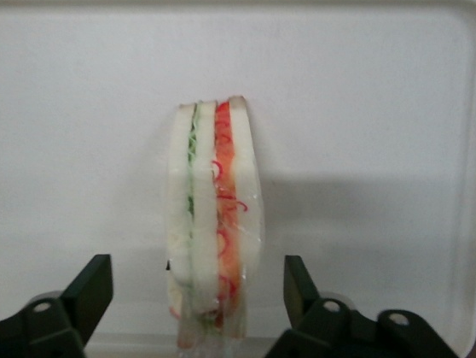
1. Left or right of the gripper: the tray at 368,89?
right
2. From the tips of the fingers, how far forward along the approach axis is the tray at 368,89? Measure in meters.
about 0.079m
